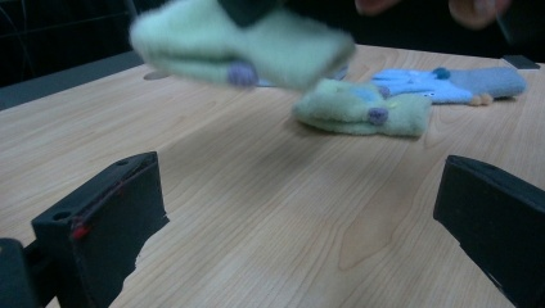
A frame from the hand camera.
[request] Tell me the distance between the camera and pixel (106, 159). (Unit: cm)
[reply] 24.3 cm
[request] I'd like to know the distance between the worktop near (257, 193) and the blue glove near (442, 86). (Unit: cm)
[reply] 21.9 cm
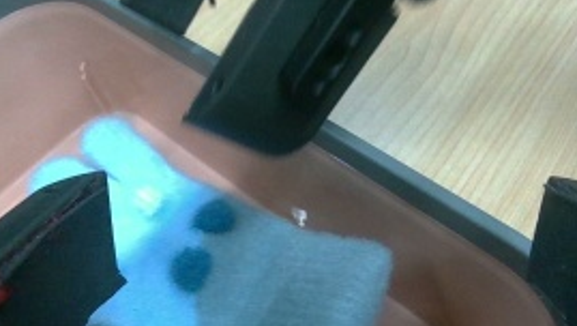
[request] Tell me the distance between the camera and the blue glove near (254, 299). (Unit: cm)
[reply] 13.3 cm
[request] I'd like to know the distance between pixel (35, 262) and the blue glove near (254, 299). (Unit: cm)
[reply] 8.1 cm
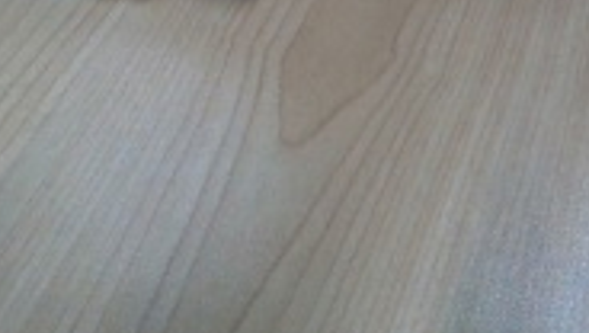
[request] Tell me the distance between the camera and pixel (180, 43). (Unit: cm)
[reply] 15.6 cm
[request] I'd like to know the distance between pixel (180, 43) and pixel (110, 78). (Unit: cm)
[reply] 1.8 cm
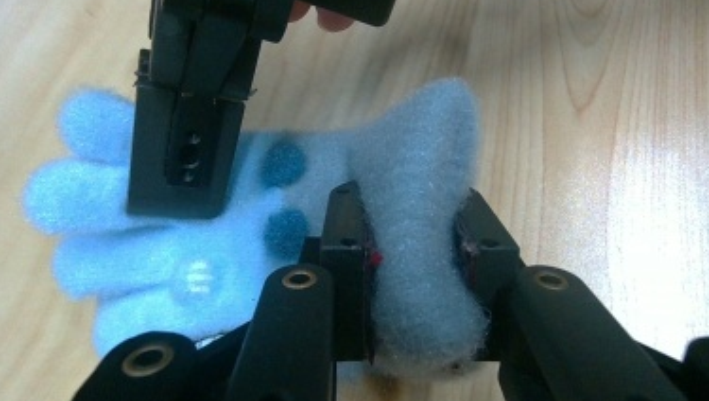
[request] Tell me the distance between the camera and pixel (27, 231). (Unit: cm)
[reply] 19.9 cm
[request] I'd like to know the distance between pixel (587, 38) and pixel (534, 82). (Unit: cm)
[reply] 2.8 cm
